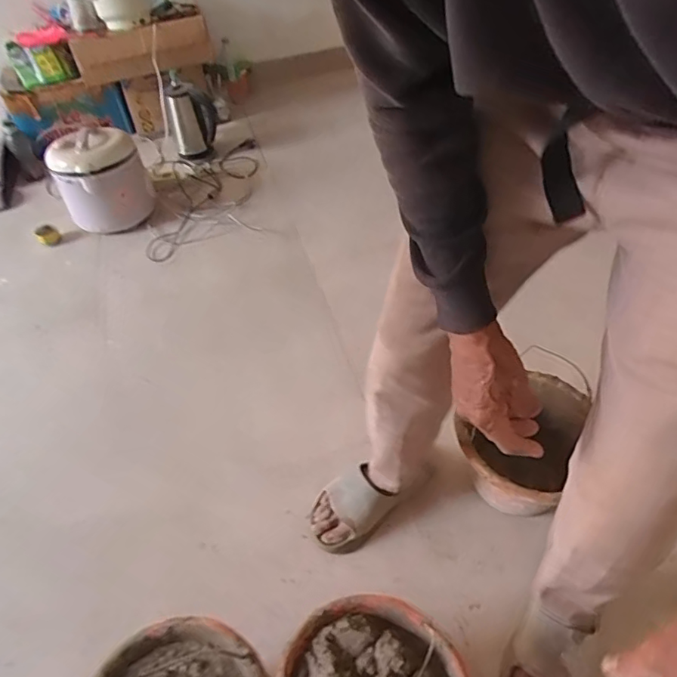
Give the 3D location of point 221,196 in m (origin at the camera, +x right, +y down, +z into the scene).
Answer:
(-0.395, -0.481, 1.738)

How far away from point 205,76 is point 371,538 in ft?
5.605

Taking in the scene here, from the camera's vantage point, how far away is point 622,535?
1.672 ft

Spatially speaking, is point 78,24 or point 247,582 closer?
point 247,582

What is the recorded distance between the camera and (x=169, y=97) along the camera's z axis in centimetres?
177.5

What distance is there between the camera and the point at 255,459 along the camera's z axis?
42.90 inches

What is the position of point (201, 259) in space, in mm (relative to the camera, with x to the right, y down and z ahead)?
(-423, -243, 1582)

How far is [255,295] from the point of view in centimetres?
149.5

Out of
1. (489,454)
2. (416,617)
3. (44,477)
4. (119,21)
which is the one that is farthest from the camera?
(119,21)

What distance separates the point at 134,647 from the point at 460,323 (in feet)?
2.050

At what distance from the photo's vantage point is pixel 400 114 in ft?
1.360

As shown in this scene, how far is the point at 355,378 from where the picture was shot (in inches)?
46.70

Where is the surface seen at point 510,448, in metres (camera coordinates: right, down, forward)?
(0.168, 0.108, 0.517)

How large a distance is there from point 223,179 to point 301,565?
135.3 centimetres

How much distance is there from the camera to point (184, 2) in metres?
1.812

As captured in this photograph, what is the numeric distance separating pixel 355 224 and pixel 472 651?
1.044m

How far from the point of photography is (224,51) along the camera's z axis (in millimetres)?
1911

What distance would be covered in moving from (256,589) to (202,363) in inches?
27.01

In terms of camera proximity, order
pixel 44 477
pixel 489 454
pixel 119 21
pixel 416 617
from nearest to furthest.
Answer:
1. pixel 416 617
2. pixel 489 454
3. pixel 44 477
4. pixel 119 21

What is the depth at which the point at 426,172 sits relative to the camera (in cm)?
43.8

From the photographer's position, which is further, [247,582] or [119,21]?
[119,21]

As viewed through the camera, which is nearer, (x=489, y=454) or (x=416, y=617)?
(x=416, y=617)

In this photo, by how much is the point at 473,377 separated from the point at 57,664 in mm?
872
